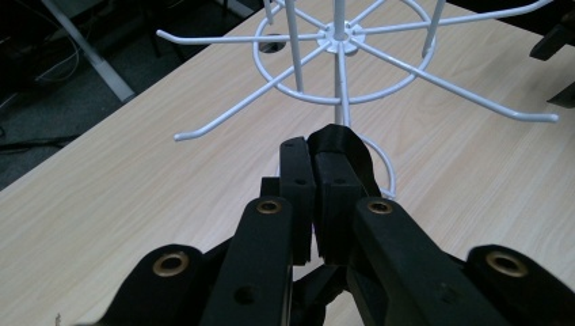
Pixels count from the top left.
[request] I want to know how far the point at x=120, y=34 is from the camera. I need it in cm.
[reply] About 160.5 centimeters
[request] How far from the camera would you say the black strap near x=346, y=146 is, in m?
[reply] About 0.115 meters
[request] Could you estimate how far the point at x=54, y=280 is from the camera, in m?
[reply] About 0.326 meters
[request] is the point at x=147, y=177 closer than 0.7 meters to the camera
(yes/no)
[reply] Yes
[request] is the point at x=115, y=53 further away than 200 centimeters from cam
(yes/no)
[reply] No
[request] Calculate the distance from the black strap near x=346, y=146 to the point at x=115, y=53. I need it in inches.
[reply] About 69.7 inches
